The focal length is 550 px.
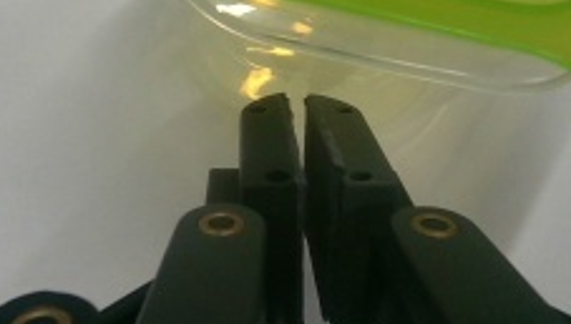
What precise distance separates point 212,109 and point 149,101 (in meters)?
0.015

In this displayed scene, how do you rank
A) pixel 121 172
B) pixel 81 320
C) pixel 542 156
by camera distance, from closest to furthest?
pixel 81 320 → pixel 121 172 → pixel 542 156

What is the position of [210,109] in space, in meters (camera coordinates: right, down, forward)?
(-0.018, -0.013, 0.129)

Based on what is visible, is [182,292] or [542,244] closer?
[182,292]

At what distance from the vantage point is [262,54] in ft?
0.430

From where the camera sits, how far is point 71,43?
0.423ft

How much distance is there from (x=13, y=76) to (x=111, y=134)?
27mm

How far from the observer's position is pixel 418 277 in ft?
0.214

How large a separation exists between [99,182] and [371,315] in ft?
0.215

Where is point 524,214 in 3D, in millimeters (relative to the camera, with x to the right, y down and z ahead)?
(57, 13, 134)

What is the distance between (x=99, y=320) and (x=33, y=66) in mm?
85

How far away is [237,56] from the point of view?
131 mm

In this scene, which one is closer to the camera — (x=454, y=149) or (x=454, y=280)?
(x=454, y=280)

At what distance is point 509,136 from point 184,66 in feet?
0.276

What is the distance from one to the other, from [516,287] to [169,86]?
0.091 m

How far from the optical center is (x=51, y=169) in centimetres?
11.6

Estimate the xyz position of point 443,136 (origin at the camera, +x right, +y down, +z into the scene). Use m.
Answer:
(0.039, -0.006, 0.138)

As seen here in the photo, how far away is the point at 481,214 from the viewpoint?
13.1 cm

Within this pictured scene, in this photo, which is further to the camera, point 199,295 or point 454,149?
point 454,149

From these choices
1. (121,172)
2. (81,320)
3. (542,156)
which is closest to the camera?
(81,320)

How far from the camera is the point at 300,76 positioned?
0.129m

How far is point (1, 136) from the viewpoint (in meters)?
0.117

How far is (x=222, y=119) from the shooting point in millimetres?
129
